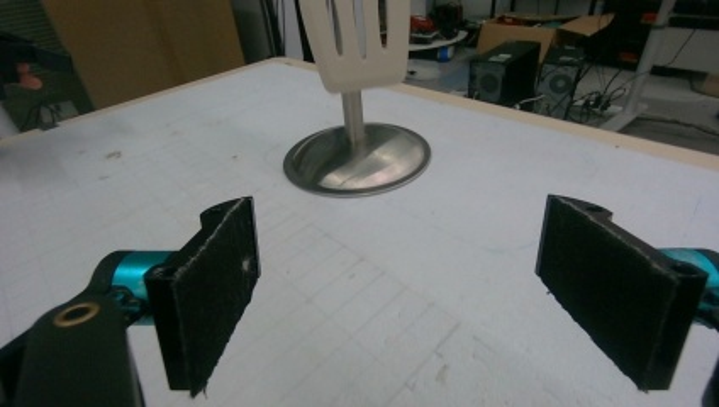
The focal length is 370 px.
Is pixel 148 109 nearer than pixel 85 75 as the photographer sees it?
Yes

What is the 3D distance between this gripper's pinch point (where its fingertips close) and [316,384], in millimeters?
114

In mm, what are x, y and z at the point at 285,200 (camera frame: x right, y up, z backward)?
(-63, 2, -318)

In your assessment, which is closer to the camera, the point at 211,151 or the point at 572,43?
the point at 211,151

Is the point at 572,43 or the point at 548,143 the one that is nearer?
the point at 548,143

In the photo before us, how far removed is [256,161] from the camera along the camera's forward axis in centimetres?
38.1

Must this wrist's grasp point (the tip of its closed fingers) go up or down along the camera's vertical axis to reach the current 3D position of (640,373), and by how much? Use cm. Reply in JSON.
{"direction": "down", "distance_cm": 2.5}

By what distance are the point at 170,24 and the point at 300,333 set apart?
6.390 ft

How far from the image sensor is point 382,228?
0.277 metres

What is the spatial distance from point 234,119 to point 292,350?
36.5cm

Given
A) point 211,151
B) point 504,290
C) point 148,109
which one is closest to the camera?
point 504,290

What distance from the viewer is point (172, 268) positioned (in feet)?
0.211

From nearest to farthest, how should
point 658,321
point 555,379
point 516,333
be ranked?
point 658,321
point 555,379
point 516,333

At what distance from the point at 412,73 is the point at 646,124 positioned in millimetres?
1396

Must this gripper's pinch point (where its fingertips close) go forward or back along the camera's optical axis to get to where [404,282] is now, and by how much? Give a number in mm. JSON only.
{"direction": "forward", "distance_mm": 120}

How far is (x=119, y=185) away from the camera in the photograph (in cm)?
36.8

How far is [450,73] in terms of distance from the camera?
2.486 m

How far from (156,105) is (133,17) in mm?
1429

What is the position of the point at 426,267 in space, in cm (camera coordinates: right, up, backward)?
(4.4, -4.2, -24.1)

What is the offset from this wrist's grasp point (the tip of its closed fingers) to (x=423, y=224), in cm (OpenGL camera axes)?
(3.9, -1.0, -16.4)

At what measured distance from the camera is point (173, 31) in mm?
1730

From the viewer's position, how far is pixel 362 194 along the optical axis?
1.024 feet

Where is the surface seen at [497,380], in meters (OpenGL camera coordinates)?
(0.067, -0.086, -0.177)

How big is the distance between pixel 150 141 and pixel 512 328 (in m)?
0.448

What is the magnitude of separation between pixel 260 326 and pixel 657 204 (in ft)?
0.957

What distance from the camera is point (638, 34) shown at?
2030 millimetres

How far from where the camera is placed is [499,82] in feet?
5.009
